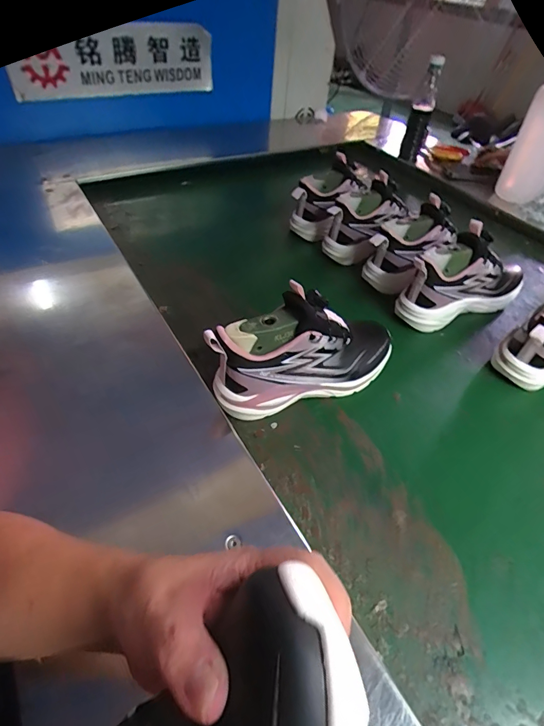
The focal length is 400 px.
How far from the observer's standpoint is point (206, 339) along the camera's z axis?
16.32 inches

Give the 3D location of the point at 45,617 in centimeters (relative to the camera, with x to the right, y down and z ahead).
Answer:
(-13.4, 15.0, 23.9)

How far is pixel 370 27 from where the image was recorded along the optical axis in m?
1.162

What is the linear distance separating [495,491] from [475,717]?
20.9cm

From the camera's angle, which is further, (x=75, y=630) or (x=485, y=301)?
(x=485, y=301)

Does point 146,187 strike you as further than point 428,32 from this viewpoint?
No

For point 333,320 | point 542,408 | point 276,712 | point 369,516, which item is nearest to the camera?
point 276,712

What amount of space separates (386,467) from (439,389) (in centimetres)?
15.9

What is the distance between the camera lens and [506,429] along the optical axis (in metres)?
0.509

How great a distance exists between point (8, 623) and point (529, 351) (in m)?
0.589

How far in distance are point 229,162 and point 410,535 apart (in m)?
0.919

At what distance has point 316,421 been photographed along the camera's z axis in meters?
0.496

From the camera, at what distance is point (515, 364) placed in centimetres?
54.8

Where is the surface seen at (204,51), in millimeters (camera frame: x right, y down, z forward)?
(-156, -716, 931)

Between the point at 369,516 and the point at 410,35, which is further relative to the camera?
the point at 410,35

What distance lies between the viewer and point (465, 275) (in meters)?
0.584

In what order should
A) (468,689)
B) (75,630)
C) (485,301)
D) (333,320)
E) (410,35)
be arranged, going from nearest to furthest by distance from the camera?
(75,630) < (468,689) < (333,320) < (485,301) < (410,35)

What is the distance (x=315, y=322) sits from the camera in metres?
0.447

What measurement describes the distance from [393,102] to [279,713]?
5.231 feet

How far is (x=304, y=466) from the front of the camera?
454 millimetres

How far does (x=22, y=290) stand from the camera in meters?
1.190

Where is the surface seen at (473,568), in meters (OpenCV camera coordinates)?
(0.195, 0.199, 0.392)

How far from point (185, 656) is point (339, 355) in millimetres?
382
